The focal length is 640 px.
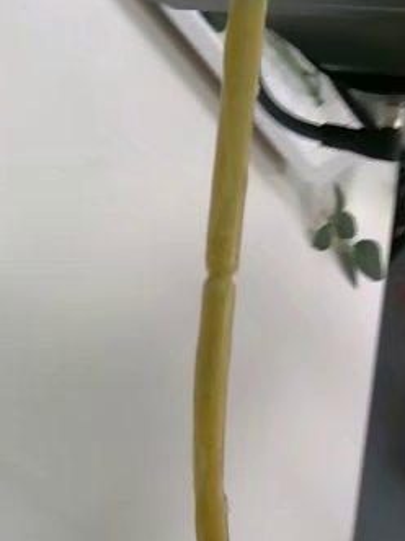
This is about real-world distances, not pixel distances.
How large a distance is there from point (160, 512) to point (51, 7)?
0.407m

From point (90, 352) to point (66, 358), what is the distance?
20mm

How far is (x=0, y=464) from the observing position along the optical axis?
32.8cm

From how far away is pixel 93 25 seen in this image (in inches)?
23.09

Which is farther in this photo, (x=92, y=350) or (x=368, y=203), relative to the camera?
(x=368, y=203)

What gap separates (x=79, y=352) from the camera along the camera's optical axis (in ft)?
1.310

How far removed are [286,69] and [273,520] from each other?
59.6 centimetres

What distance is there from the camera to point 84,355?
1.316ft

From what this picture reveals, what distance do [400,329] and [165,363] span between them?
2.409m

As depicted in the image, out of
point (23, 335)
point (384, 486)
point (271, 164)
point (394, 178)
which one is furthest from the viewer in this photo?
point (384, 486)

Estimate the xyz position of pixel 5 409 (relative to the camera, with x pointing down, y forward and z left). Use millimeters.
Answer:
(74, 346, 104)

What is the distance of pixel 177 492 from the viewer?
0.398m

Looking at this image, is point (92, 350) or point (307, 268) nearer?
point (92, 350)

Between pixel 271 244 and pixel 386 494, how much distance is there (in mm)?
1656

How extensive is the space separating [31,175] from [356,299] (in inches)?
15.92

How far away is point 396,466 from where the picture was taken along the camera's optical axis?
2135 mm

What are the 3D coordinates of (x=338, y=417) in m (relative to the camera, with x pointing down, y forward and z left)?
(0.136, 0.573, -0.126)

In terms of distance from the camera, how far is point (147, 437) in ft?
1.324

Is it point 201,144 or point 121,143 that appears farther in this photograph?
point 201,144

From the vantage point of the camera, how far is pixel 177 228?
0.533 meters

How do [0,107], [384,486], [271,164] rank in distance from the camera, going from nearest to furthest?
1. [0,107]
2. [271,164]
3. [384,486]

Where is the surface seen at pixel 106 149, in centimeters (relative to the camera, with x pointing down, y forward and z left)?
(-9.2, 51.7, 7.2)

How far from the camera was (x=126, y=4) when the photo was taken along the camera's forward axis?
64.7 cm
